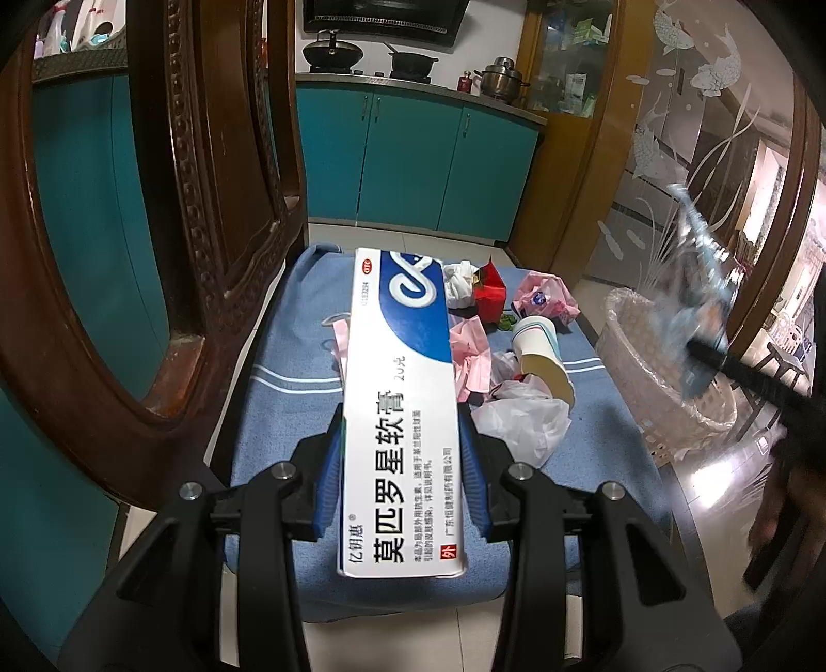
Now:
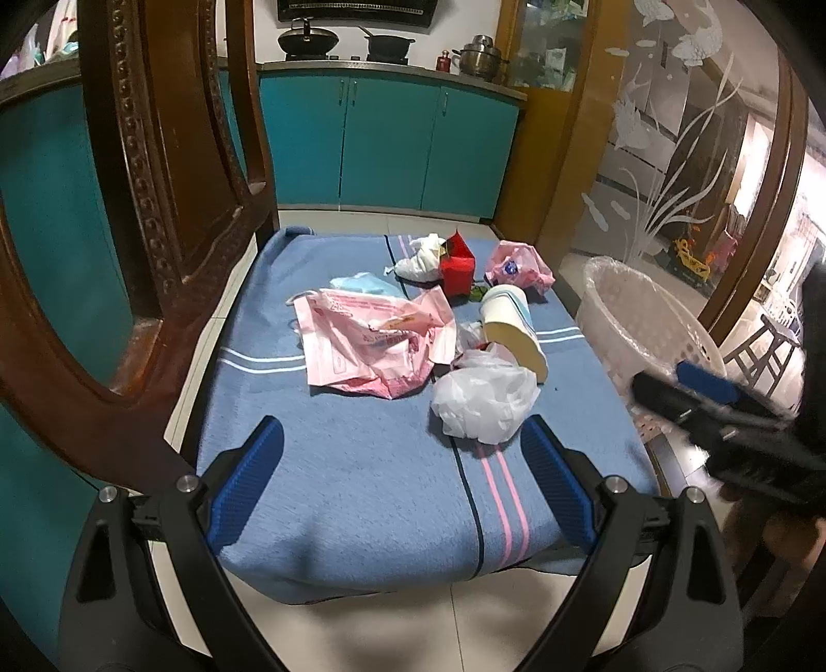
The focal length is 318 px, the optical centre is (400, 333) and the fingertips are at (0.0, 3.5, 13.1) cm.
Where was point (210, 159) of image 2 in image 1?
[253, 169]
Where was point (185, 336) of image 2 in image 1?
[226, 354]
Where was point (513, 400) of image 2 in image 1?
[548, 430]
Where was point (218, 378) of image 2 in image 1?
[251, 397]
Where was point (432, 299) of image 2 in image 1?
[470, 328]
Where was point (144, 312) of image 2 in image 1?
[184, 327]
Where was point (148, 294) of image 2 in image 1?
[189, 308]
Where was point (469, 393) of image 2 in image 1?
[509, 423]
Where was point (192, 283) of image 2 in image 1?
[233, 298]
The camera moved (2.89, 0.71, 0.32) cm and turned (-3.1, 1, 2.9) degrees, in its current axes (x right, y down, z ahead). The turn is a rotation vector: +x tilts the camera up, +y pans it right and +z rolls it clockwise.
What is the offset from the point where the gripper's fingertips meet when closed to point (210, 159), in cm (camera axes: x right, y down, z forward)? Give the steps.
In image 1: (253, 169)
Lens distortion: too large to triangulate
Estimated depth ~ 21.2 cm
Right of the camera ~ -16.7 cm
Down from the camera ~ -15.3 cm
From the fingertips = (right, down, depth) - fingertips = (-16.7, -15.3, 21.2) - (0.0, 3.5, 13.1) = (-16.7, -18.8, 8.1) cm
Would closing now pinch that exact spot? no
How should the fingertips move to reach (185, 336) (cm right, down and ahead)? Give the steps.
In image 1: (226, 354)
Lens distortion: too large to triangulate
Estimated depth ~ 17.7 cm
Right of the camera ~ -14.4 cm
Down from the camera ~ 0.2 cm
From the fingertips = (right, down, depth) - fingertips = (-14.4, 0.2, 17.7) - (0.0, 3.5, 13.1) = (-14.4, -3.3, 4.6) cm
Would closing now pinch that exact spot? no
